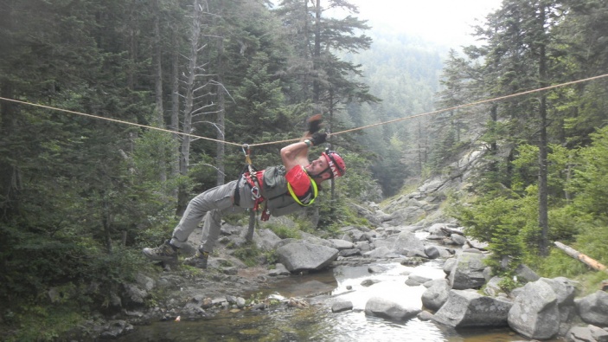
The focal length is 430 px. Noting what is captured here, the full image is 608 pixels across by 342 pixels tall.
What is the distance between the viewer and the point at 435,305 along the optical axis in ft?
39.7

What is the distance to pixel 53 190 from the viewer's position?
10.0m

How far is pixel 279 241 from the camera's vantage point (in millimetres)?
19578

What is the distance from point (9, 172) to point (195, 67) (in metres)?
10.3

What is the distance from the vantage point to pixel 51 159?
9.13m

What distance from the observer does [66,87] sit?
1032 centimetres

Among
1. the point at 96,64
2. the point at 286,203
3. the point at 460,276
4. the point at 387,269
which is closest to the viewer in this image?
the point at 286,203

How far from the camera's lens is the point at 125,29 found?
19.9m

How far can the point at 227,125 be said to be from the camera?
2178 centimetres

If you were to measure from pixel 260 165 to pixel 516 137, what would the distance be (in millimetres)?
10231

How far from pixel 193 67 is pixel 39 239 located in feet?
35.4

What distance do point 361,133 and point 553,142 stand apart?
11.3 metres

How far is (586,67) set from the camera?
13383mm

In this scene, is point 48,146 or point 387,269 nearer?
point 48,146

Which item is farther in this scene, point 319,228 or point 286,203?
point 319,228

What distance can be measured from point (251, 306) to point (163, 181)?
566cm

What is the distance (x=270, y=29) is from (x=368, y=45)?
7997 mm

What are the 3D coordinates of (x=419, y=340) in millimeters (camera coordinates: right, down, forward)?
(2674, 3910, 9867)

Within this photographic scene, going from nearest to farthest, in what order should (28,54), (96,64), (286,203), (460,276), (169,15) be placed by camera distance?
1. (286,203)
2. (28,54)
3. (96,64)
4. (460,276)
5. (169,15)

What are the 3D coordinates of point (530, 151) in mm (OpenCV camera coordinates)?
(8207, -689, 15492)

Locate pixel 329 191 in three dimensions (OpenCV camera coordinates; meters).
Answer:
(1.64, 1.31, 26.98)

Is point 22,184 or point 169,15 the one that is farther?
point 169,15

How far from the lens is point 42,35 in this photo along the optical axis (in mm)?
9367
